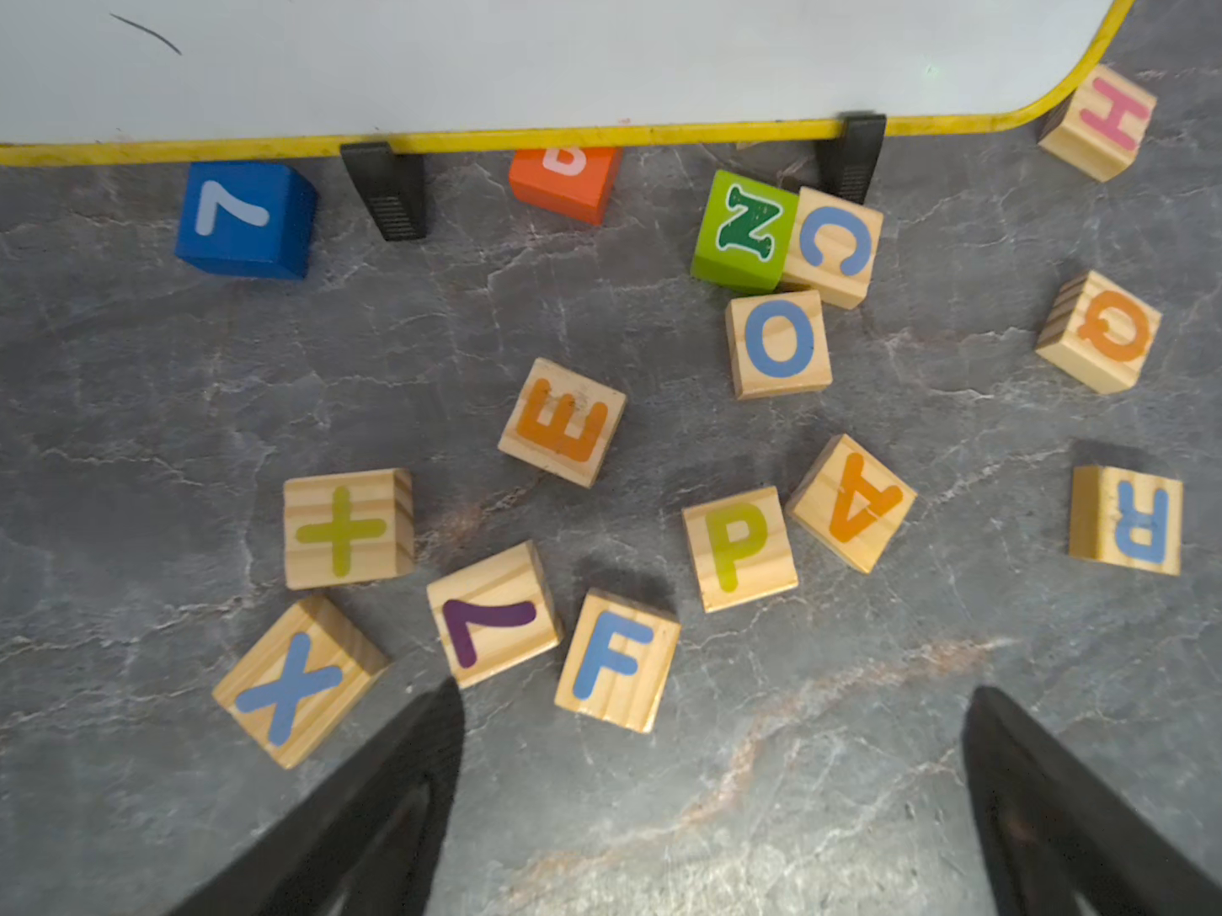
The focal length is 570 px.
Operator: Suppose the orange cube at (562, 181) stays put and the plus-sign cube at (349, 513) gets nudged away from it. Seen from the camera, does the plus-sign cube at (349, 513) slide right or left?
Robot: left
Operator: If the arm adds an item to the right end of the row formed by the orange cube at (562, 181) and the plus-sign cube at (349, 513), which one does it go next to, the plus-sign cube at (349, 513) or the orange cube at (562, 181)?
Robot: the orange cube
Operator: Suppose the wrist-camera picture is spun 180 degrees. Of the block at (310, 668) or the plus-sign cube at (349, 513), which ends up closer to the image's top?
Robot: the block
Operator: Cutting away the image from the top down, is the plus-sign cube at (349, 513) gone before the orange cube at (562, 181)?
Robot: no
